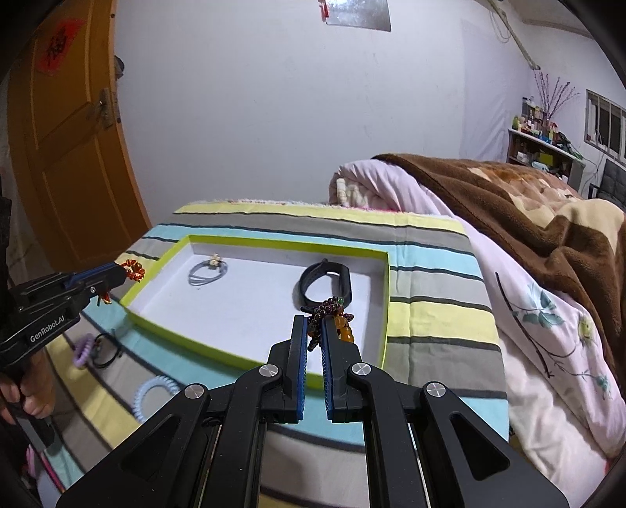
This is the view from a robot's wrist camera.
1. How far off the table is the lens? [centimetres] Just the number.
18.4
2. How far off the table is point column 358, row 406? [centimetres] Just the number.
11.0
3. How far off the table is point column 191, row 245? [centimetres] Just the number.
1.5
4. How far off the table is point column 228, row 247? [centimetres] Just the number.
1.6
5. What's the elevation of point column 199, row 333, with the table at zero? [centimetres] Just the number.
0.0
